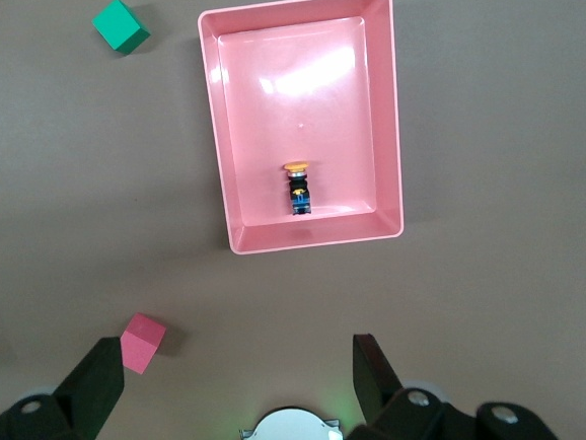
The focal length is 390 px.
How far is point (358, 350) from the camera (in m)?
0.141
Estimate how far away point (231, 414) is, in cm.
72.5
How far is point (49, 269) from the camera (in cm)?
66.5
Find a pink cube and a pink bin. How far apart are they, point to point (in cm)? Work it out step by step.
Pink cube: at (141, 339), depth: about 63.1 cm
Pink bin: at (300, 75), depth: about 58.7 cm
Difference in the image plane: about 48.3 cm
Depth difference = 63.1 - 58.7 = 4.4 cm
Total distance = sqrt(difference in the image plane^2 + depth difference^2) = sqrt(48.3^2 + 4.4^2) = 48.5 cm
